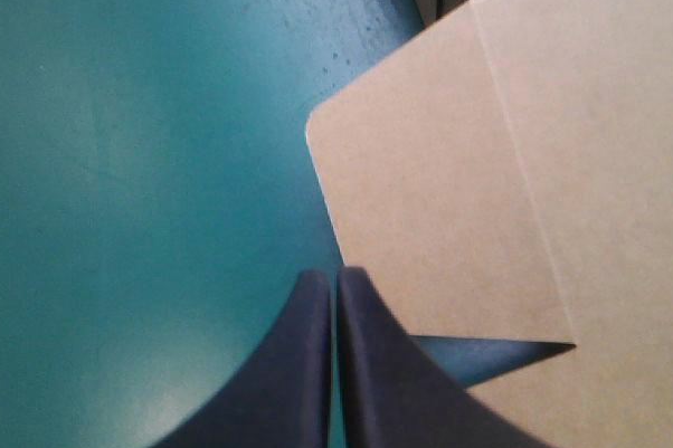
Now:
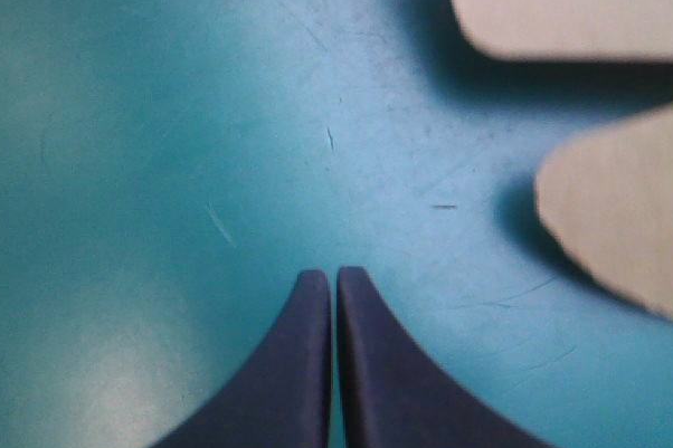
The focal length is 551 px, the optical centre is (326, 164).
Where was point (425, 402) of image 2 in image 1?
on the gripper
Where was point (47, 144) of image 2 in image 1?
[210, 274]
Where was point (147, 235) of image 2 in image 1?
hidden
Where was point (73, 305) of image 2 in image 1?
hidden
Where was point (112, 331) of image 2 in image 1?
hidden
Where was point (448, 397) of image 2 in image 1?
on the gripper
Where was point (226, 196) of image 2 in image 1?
hidden
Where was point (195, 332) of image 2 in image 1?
hidden
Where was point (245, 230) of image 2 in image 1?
hidden
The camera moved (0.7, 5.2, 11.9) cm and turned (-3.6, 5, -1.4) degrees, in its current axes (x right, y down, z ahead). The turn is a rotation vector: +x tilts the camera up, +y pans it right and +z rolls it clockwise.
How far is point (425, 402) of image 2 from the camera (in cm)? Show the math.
In image 1: it moves with the camera, so can't triangulate
Estimated depth ≈ 6.9 cm
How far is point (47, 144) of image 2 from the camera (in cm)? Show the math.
In image 1: (210, 274)
Lens distortion: small
Corrected for the turn = (210, 274) rotated by (3.6, -5, 1.4) degrees = (158, 237)
Parallax in x = 158 - 47 = 111 px
Pixels from centre = 158 - 326 = -168 px
Depth = (focal length · move right - pixels from centre · move ahead) / parallax = (551 · 0.7 - (-168) · 11.9) / 111 = (385.7 - (-1999.2)) / 111 = 2384.9 / 111 = 21.5 cm
